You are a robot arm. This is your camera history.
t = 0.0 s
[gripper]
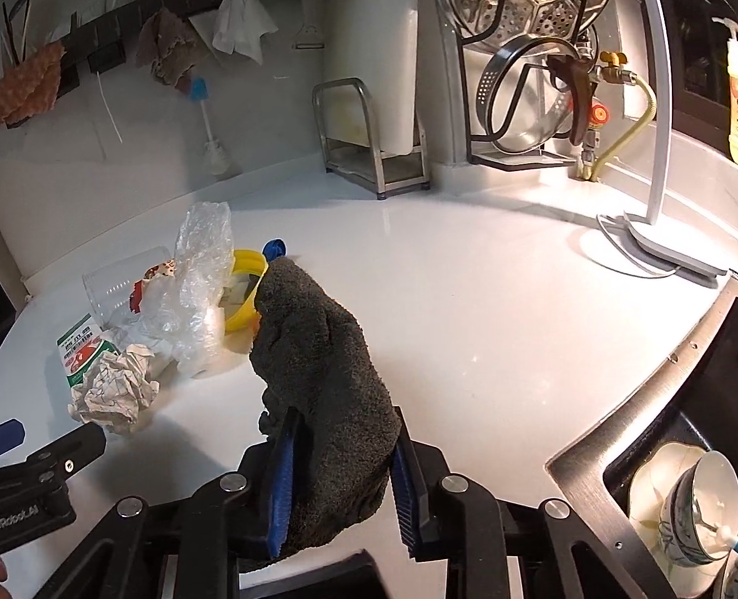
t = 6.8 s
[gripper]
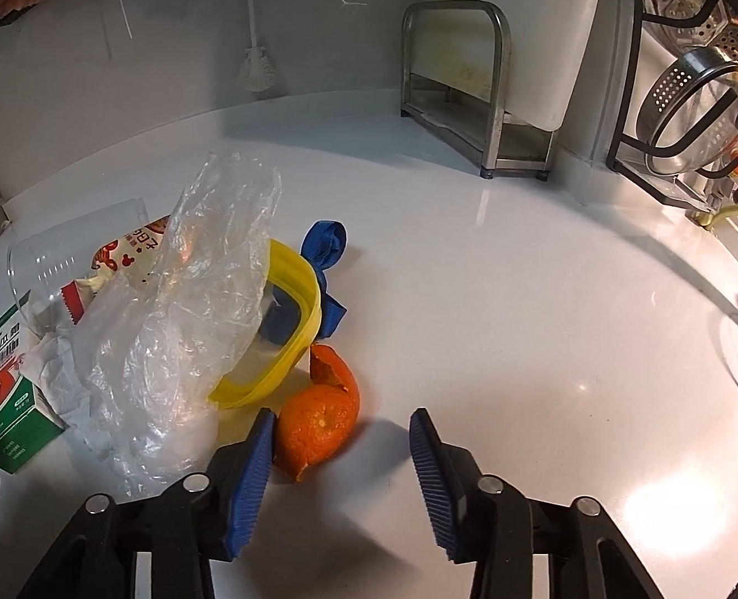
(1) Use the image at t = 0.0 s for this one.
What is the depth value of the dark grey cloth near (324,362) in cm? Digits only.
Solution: 10.8
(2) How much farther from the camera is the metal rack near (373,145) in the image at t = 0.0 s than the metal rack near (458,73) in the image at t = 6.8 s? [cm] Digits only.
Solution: 11.3
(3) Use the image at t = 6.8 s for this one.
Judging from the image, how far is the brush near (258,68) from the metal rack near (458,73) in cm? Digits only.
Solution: 23.8
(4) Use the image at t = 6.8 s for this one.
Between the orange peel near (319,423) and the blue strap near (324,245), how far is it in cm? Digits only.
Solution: 9.1
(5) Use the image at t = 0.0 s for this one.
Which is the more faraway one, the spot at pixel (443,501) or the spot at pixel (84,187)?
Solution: spot at pixel (84,187)
